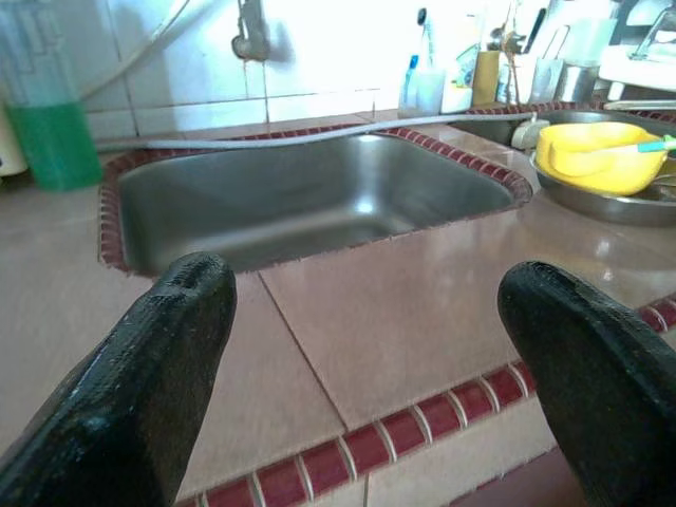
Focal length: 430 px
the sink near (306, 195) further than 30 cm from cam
Yes.
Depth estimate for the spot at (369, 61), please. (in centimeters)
71.9 cm.
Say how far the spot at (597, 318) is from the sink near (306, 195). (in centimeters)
~61.3 cm
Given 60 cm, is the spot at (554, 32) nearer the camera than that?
No.
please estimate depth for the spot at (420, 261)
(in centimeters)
About 31.8 cm.
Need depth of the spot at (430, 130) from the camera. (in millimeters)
Roughly 649 mm.
